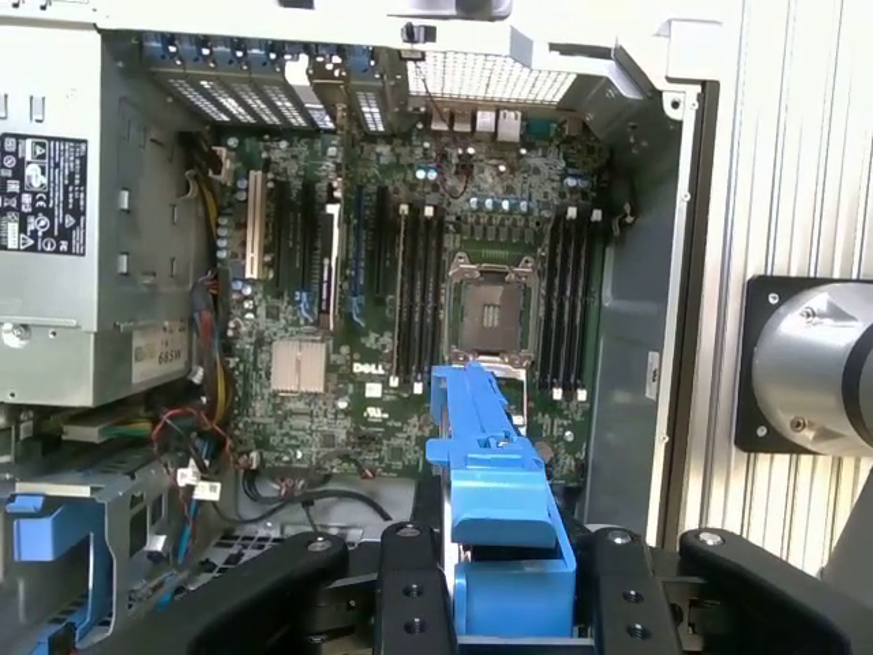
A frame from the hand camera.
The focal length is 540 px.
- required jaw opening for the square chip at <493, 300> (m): 0.049
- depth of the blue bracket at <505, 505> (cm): 11.1
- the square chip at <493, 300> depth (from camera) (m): 0.454
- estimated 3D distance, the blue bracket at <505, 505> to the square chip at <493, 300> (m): 0.350
